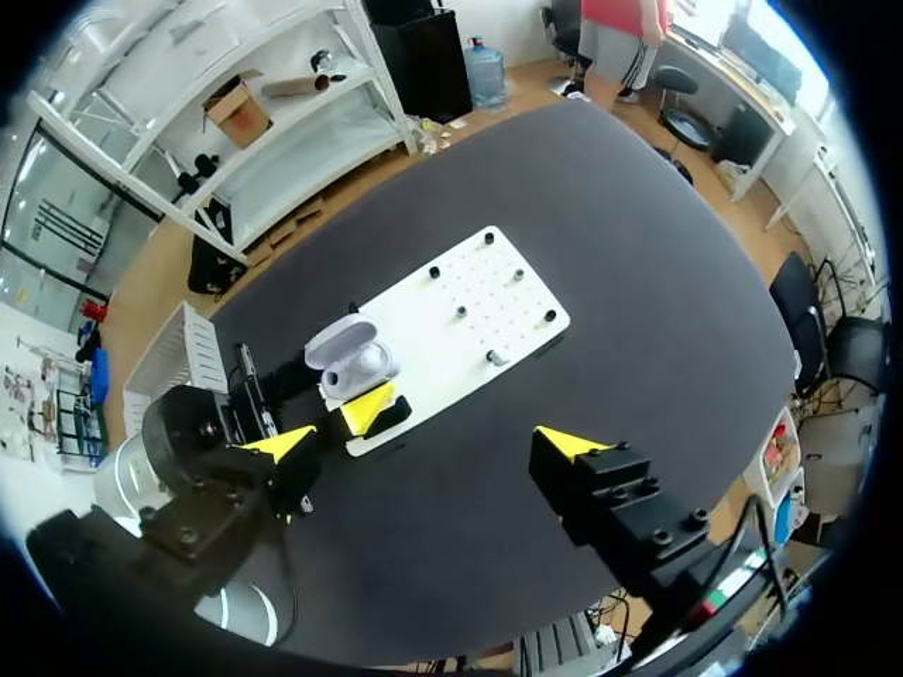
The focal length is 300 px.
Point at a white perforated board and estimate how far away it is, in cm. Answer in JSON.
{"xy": [440, 349], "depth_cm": 33.5}
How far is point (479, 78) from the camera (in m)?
1.202
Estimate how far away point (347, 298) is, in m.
0.384
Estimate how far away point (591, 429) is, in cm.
28.2
